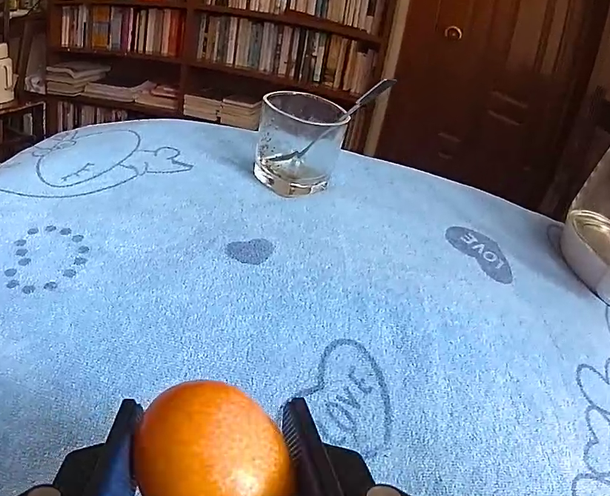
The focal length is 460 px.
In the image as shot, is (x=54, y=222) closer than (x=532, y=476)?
No

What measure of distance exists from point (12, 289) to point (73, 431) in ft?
0.32

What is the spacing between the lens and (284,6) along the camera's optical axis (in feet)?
5.42

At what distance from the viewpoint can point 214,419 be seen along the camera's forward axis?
8.9cm

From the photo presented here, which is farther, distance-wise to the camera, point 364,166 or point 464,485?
point 364,166

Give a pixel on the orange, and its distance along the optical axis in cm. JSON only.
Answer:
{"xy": [215, 469], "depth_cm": 8.2}

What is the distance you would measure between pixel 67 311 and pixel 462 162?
1945mm

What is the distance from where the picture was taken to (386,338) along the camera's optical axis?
0.26 m

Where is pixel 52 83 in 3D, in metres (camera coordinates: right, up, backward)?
(-1.210, 0.863, -1.921)

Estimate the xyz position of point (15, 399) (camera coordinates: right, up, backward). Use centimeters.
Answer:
(-12.3, -6.4, -15.9)

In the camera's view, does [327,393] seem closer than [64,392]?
No

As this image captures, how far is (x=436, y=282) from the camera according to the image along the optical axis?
0.32 meters

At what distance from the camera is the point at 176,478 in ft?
0.27

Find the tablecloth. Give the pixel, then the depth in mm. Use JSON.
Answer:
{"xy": [144, 325], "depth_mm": 218}

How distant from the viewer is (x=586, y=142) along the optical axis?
126.1cm

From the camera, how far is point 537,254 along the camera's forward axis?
41.7 cm

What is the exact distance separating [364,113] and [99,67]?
129.9 centimetres

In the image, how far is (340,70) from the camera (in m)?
1.73

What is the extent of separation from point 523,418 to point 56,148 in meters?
0.42
